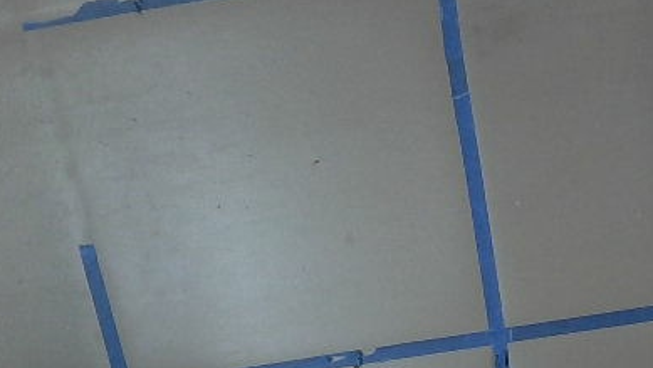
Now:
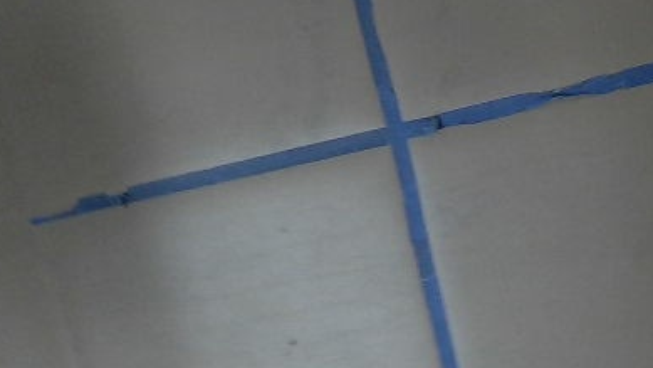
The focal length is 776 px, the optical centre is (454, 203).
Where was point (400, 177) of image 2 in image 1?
out of view
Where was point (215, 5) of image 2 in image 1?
out of view
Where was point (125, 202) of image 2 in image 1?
[138, 9]
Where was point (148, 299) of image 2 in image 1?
[159, 116]
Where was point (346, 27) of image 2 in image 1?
out of view
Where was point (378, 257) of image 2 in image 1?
[412, 75]
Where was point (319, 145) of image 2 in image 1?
out of view
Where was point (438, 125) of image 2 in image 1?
out of view
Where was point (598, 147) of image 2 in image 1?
out of view
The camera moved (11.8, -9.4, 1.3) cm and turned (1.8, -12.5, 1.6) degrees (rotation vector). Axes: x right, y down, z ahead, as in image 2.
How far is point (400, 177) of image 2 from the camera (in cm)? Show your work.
Match in image 1: out of view, so can't triangulate
Depth ≈ 43.8 cm
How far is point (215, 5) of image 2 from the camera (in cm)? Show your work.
Match in image 1: out of view, so can't triangulate
Depth ≈ 44.1 cm
